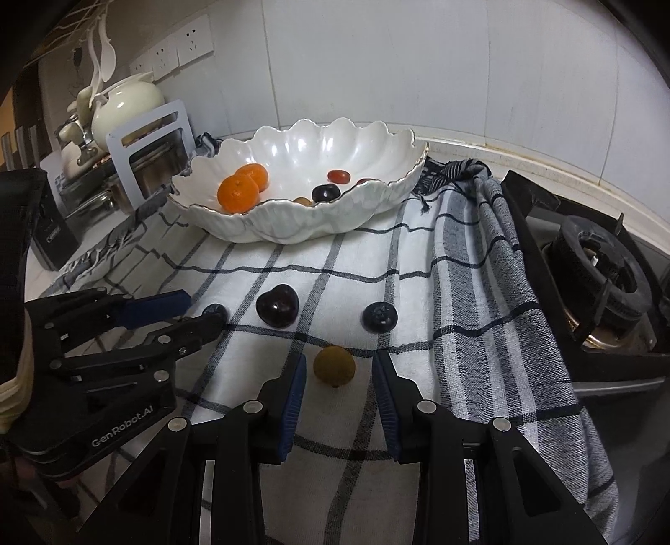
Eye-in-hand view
Relative to the camera, the spot at 514,230 sits at a depth of 16.2 centimeters.
From where the picture was taken, the spot at 517,211 is about 17.0 centimeters away.
The depth at the spot at 498,367 is 12.4 centimeters.
The camera is separated from the spot at 394,259 by 20.0 centimeters.
Depth-wise, the spot at 420,132 exceeds the spot at 392,421 by 25.5 centimeters.
In this image, the depth of the spot at 261,102 is roughly 34.4 centimeters.
